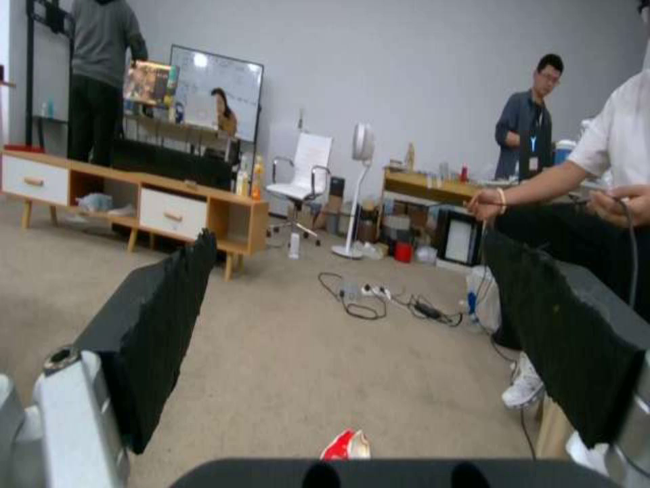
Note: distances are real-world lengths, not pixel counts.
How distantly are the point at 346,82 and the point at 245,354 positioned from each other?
159.88 inches

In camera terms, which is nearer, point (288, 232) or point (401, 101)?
point (288, 232)

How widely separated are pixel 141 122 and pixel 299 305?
2.48m

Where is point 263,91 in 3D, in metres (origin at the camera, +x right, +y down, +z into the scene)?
(-0.950, -1.704, 4.922)

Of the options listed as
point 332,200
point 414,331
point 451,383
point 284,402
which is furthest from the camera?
point 332,200

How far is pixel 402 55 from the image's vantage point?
15.115ft

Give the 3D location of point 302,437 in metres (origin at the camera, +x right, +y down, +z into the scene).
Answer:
(-0.070, 0.428, 0.971)

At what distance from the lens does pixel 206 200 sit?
6.625 ft

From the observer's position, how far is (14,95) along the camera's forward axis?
323.6 cm

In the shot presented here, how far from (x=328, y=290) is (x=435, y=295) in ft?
3.02

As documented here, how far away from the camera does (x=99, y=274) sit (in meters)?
1.71

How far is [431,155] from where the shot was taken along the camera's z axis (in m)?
4.65

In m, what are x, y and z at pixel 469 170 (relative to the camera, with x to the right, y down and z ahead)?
(1.984, -0.766, 4.578)

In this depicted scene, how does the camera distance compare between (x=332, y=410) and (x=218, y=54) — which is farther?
(x=218, y=54)

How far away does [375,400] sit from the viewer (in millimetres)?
1213

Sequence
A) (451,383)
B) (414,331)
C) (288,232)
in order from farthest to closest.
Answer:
(288,232), (414,331), (451,383)

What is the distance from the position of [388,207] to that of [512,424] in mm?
3171

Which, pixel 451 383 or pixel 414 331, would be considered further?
pixel 414 331

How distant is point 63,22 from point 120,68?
177.1 cm

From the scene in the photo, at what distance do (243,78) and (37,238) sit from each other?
3345 mm

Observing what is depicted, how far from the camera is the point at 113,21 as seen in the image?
266.1 centimetres

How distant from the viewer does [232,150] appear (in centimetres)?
369.7

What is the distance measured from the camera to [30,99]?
3387 millimetres
